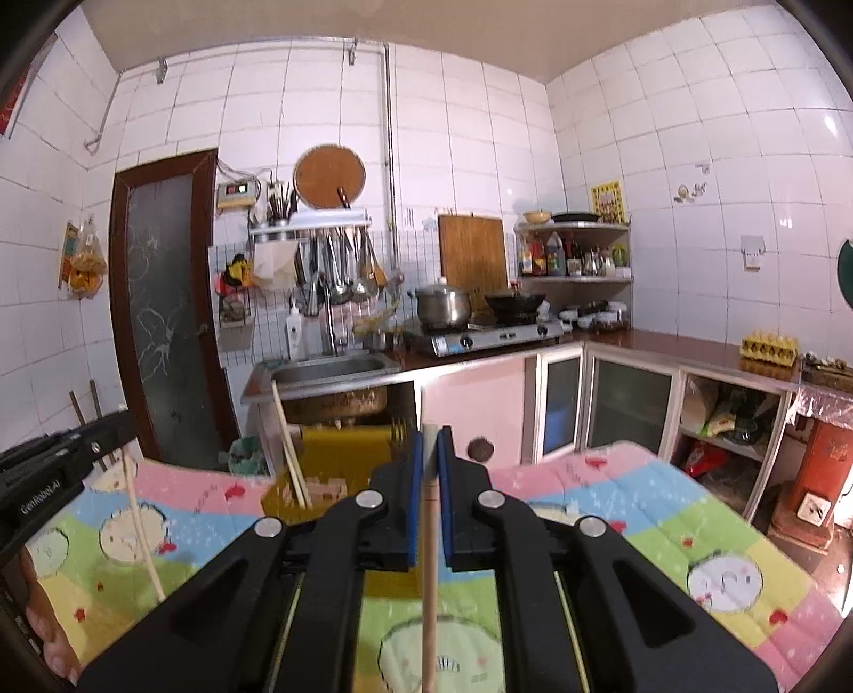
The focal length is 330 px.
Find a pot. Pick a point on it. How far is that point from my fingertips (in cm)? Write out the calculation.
Where the fingertips would meet: pixel (430, 440), depth ~ 12.9 cm
Pot: pixel (442, 306), depth ~ 139.7 cm
Forward = object depth - fingertip depth = 139.7 - 12.9 = 126.8 cm
Right of the fingertips ~ 6.3 cm
Down from the fingertips ~ -22.1 cm
Total distance = sqrt(forward**2 + right**2 + down**2) = sqrt(126.8**2 + 6.3**2 + (-22.1)**2) = 128.9 cm
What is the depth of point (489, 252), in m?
1.886
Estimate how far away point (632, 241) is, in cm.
169.3
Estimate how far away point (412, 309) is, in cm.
172.6
